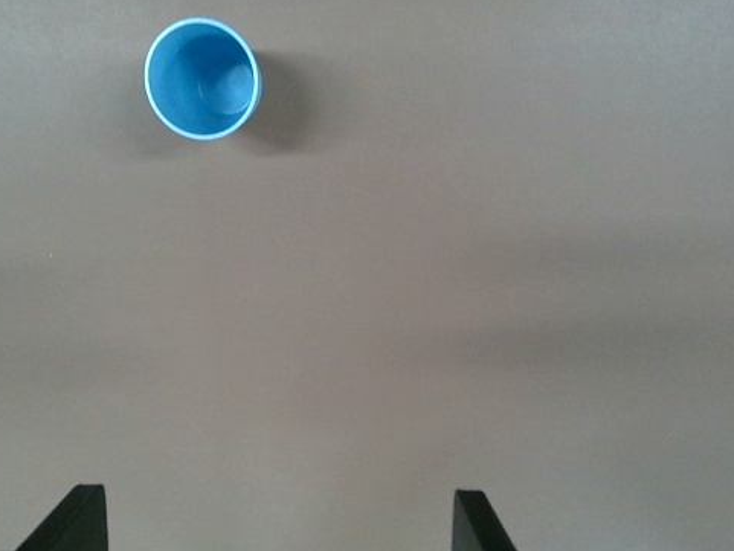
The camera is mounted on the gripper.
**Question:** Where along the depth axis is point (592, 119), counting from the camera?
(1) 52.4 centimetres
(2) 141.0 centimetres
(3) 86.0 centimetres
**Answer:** 1

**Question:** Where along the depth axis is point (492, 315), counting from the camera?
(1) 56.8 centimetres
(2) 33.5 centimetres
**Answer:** 1

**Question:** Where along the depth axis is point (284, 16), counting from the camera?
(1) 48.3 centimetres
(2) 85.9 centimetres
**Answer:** 1

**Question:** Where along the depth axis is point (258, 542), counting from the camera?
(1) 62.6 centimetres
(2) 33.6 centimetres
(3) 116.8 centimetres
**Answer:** 1

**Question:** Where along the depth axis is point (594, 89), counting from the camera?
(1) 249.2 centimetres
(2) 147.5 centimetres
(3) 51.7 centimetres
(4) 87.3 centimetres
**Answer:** 3

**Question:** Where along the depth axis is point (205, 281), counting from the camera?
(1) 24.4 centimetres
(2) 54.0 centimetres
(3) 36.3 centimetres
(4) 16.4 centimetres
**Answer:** 2

